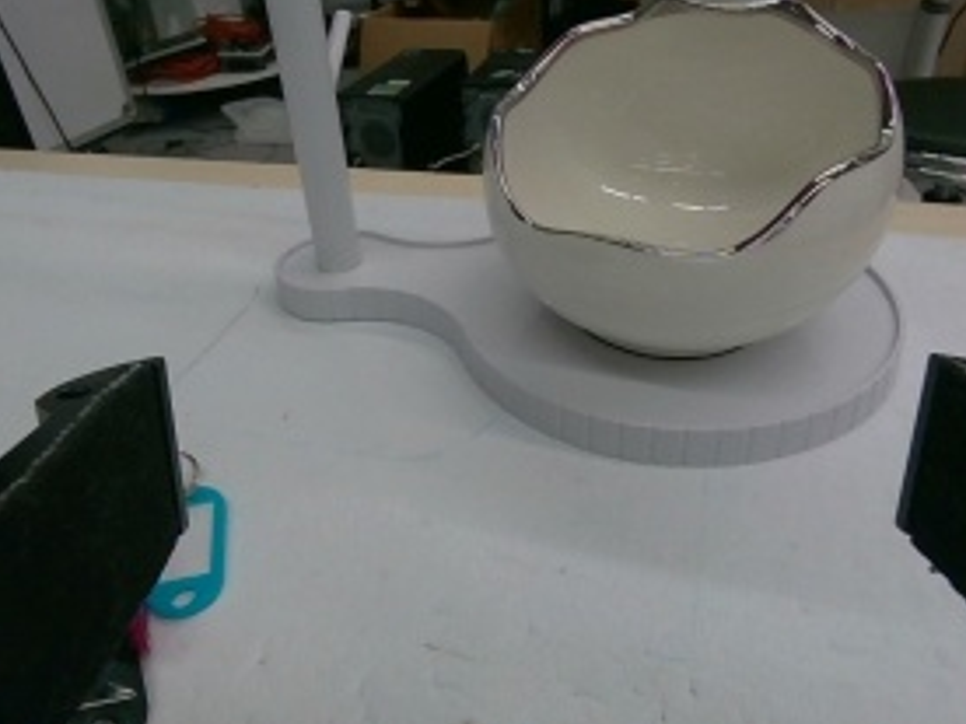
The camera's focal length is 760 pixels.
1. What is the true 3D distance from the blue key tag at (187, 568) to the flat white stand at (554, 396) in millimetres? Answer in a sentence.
I get 125 millimeters.
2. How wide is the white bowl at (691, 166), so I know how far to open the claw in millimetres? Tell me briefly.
Probably around 127 millimeters.
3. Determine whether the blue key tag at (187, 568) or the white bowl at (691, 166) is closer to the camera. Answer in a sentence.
The closer one is the blue key tag.
